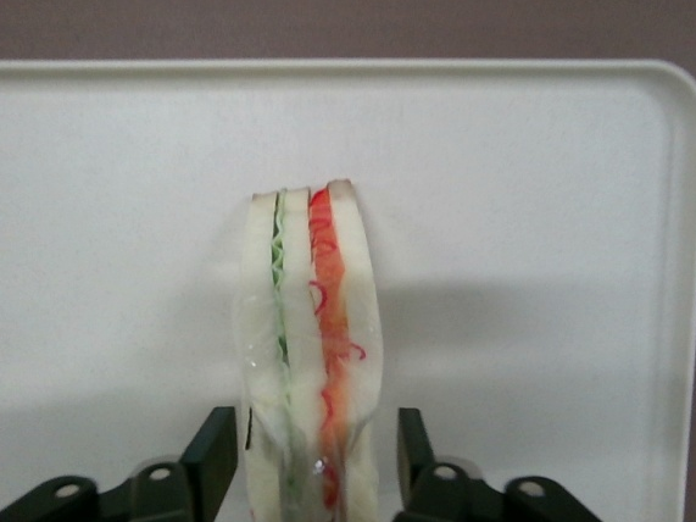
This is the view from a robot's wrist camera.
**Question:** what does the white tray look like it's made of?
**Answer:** It looks like it's made of hard plastic.

**Question:** Which one's further back, the point at (x=332, y=66) or the sandwich near (x=308, y=368)?
**Answer:** The point at (x=332, y=66)

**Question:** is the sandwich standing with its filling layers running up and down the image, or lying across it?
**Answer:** layers running up and down

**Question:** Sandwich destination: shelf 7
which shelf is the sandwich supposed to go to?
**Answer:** shelf 7

**Question:** Estimate the camera's range to the point at (x=74, y=420).
**Answer:** Around 21.6 centimeters

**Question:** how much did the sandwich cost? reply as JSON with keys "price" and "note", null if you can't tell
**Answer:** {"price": null, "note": "can't tell the price from the photo"}

**Question:** distance from camera to the point at (x=340, y=515)?
**Answer:** Around 15.0 centimeters

